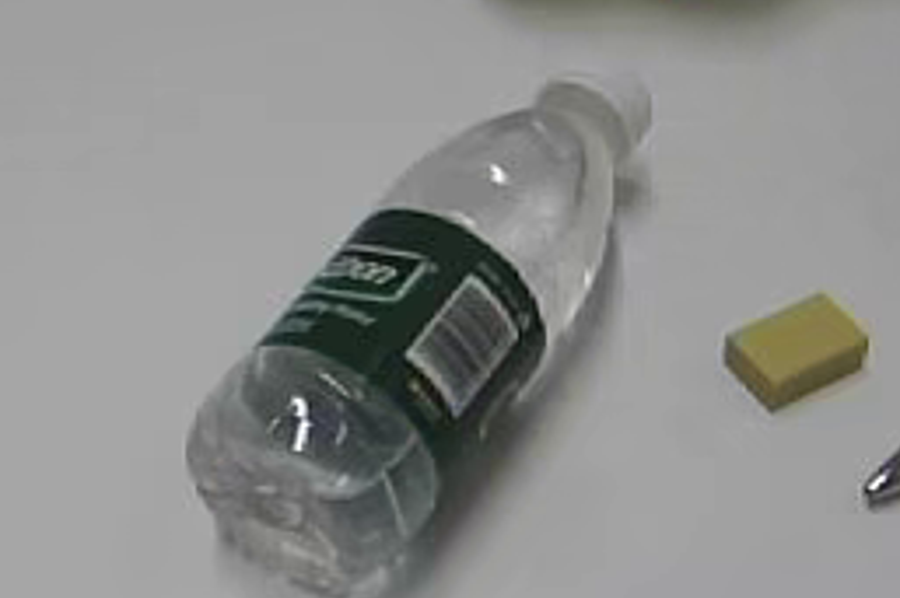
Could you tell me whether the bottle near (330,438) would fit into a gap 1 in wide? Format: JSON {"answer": false}
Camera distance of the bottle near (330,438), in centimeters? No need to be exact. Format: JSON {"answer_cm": 39}
